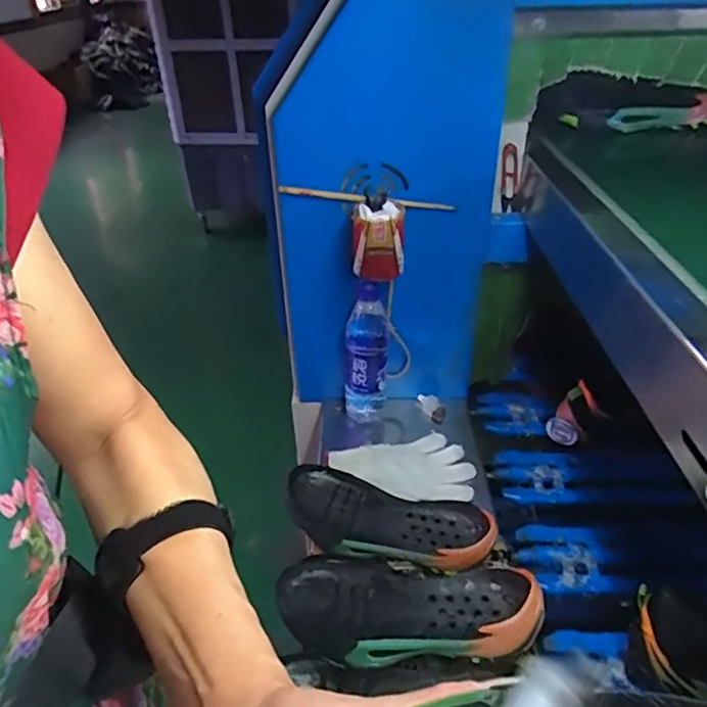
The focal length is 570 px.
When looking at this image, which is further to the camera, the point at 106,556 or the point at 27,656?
the point at 106,556

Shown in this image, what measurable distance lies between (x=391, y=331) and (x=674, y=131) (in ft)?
1.68

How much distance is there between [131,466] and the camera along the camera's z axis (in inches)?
13.64

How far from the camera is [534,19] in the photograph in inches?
25.63

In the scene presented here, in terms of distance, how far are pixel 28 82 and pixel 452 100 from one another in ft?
1.93

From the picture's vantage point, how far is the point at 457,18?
0.67 m

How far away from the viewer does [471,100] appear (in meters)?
0.72

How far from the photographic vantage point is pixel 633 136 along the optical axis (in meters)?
0.86

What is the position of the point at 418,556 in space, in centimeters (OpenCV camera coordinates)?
(7.5, 23.3, 65.8)

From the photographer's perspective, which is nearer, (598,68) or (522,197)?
(598,68)

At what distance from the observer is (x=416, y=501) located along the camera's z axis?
2.396 feet

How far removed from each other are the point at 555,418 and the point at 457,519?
27.1 centimetres

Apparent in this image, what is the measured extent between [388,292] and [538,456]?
0.34 m

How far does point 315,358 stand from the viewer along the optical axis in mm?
927

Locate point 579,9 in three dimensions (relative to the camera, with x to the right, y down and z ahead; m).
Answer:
(0.254, -0.386, 0.642)

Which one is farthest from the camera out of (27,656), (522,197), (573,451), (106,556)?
(573,451)

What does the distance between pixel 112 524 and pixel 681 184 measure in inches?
37.01

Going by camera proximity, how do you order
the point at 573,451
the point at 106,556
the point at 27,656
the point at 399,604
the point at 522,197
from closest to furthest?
the point at 27,656 → the point at 106,556 → the point at 399,604 → the point at 522,197 → the point at 573,451

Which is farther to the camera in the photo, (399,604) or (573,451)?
(573,451)

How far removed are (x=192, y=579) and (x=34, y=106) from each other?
0.24 m

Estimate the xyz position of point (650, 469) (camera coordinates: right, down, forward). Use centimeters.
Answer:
(41.2, 16.1, 79.3)

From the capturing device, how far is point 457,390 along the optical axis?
0.93 m

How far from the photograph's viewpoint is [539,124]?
2.849ft
